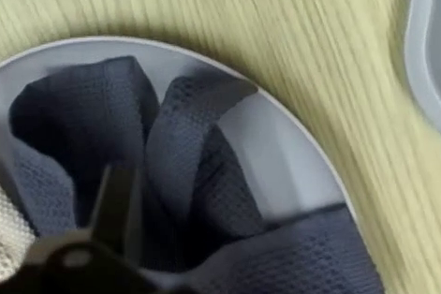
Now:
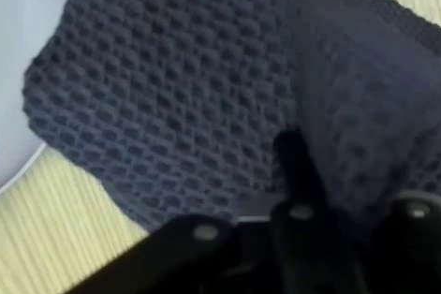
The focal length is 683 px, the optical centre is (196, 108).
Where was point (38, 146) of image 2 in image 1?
out of view
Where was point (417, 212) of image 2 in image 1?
on the gripper
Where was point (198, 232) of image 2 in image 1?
on the gripper
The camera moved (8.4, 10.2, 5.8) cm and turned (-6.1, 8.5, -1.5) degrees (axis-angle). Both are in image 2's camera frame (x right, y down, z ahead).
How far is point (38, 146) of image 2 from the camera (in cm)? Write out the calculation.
Same point in image 1: out of view, so can't triangulate
Depth ~ 34.5 cm
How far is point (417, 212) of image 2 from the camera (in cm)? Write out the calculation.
Same point in image 1: it moves with the camera, so can't triangulate
Depth ~ 12.6 cm
